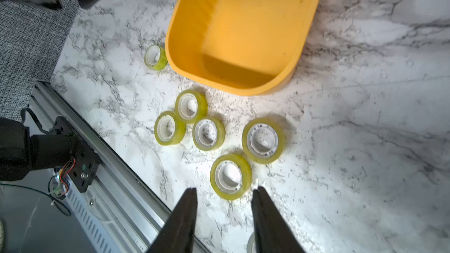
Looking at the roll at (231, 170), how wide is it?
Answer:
I'd estimate 5.1 cm.
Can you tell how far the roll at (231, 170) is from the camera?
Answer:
Maybe 22.8 cm.
